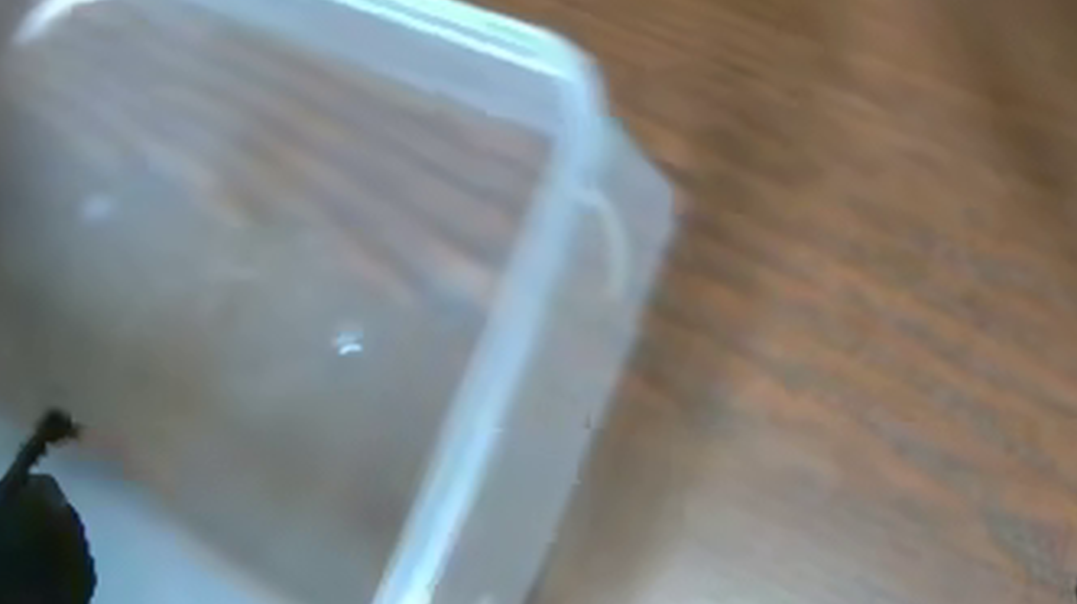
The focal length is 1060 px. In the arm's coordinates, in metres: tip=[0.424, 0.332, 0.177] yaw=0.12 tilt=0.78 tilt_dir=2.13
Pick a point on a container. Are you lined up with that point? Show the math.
Container: at (60, 151)
Where the gripper would land, going straight down: (873, 500)
Error right in the picture ≈ -0.284 m
Error up in the picture ≈ 0.119 m
Picture right, in the arm's axes = (cos(yaw), sin(yaw)) = (cos(0.12), sin(0.12)) = (0.993, 0.120)
Picture up, in the arm's axes = (-sin(yaw), cos(yaw)) = (-0.120, 0.993)
Move = error right · picture right + error up · picture up = -0.284 · (0.993, 0.120) + 0.119 · (-0.120, 0.993) = (-0.296, 0.084) m
New position = tip + move = (0.424, 0.332) + (-0.296, 0.084) = (0.128, 0.416) m
Length of the move = √((-0.296)² + 0.084²) = 0.308 m
Lined up (within 0.02 m)? 0.308 ≥ 0.02, so no
